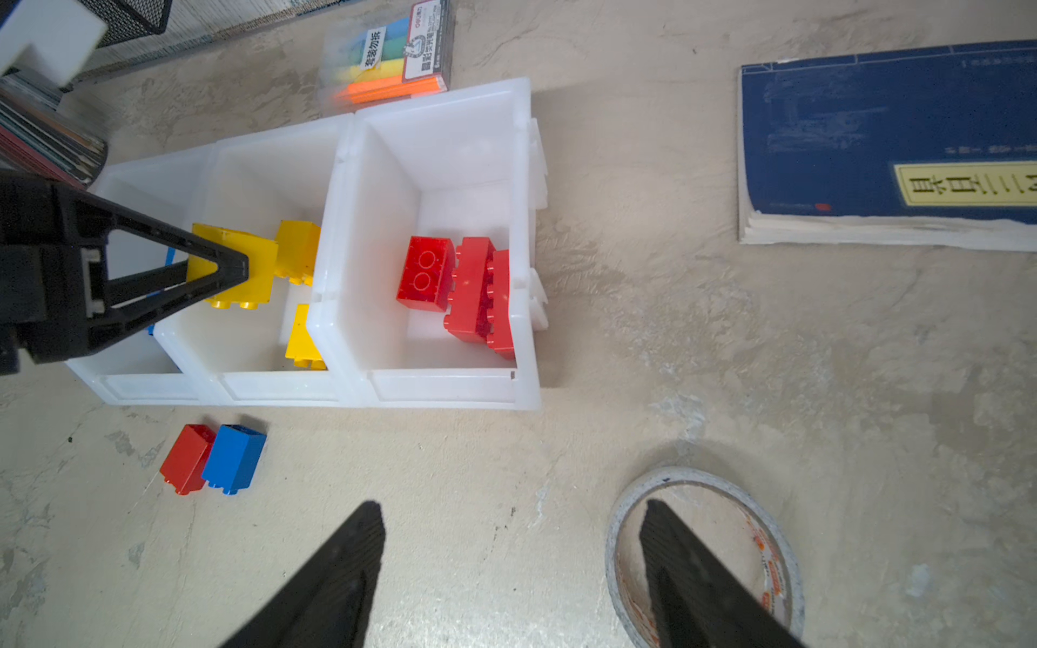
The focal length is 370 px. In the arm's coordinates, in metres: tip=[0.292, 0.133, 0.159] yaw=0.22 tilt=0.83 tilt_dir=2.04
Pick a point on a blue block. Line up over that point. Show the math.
Blue block: at (228, 471)
Where the gripper would land: (570, 483)
Gap right in the picture ~ -0.254 m
Gap up in the picture ~ 0.008 m
Picture right, in the arm's axes = (cos(yaw), sin(yaw)) = (cos(0.22), sin(0.22)) = (0.976, 0.218)
Picture up, in the arm's axes = (-sin(yaw), cos(yaw)) = (-0.218, 0.976)
Move = gap right * picture right + gap up * picture up = -0.254 * (0.976, 0.218) + 0.008 * (-0.218, 0.976) = (-0.250, -0.048) m
Goal = tip + move = (0.292, 0.133) + (-0.250, -0.048) = (0.042, 0.085) m
Distance to move = sqrt((-0.250)**2 + (-0.048)**2) = 0.255 m
Lined up already (within 0.02 m)? 0.255 >= 0.02, so no
